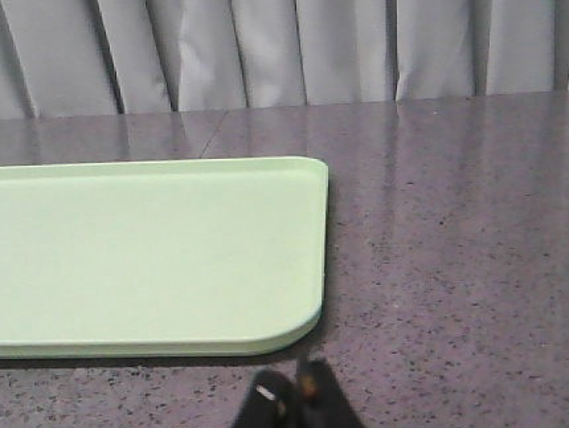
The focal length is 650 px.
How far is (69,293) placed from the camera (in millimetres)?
349

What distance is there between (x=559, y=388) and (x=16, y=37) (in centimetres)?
68.2

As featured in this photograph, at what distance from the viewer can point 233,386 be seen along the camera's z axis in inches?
10.64

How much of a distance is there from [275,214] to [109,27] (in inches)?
15.95

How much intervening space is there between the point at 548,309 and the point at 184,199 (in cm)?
26.4

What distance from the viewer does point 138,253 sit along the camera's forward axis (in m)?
0.392

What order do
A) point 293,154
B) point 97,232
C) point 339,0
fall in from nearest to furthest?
point 97,232
point 293,154
point 339,0

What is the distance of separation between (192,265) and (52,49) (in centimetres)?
47.3

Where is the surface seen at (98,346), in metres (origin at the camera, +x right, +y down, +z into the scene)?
(-0.082, 0.058, 0.285)

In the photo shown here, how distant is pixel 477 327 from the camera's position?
11.81 inches

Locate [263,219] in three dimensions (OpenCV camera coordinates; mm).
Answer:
(-14, 4, 433)

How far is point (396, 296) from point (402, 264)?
36 millimetres

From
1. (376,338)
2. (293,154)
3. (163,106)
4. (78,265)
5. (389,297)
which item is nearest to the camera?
(376,338)

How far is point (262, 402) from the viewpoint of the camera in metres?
0.098

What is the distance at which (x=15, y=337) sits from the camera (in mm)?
310

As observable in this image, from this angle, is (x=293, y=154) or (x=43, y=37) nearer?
(x=293, y=154)

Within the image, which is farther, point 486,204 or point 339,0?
point 339,0

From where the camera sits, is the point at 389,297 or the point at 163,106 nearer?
the point at 389,297

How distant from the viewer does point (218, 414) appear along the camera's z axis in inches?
10.03

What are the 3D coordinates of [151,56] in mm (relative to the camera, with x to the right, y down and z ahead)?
(-151, -179, 750)

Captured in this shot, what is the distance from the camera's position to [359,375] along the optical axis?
10.69 inches

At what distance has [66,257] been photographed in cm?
39.0

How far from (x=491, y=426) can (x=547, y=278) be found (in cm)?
12.4
